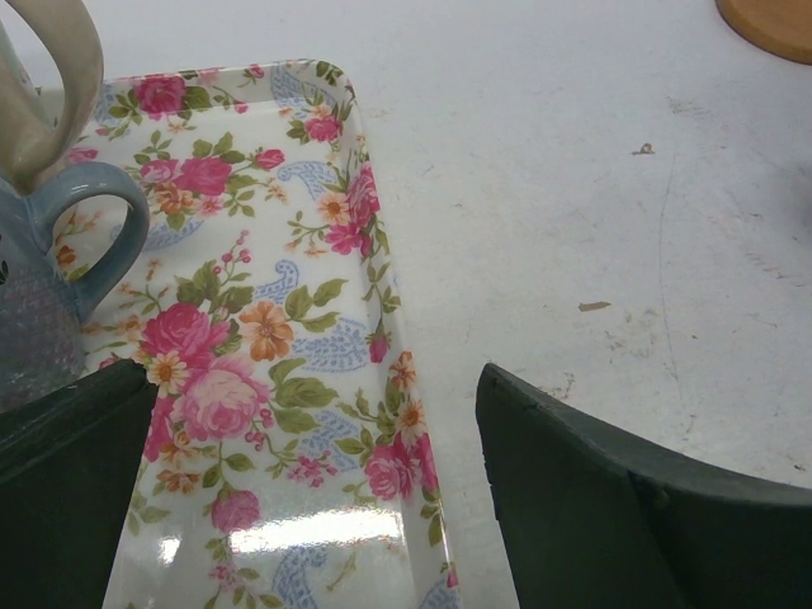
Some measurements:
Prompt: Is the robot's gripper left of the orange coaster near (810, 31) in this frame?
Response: Yes.

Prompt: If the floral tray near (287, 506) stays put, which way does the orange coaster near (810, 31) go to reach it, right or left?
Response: Left.

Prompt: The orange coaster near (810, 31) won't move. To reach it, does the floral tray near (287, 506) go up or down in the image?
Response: Up.

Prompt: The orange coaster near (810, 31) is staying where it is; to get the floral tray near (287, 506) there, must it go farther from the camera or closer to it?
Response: Farther.

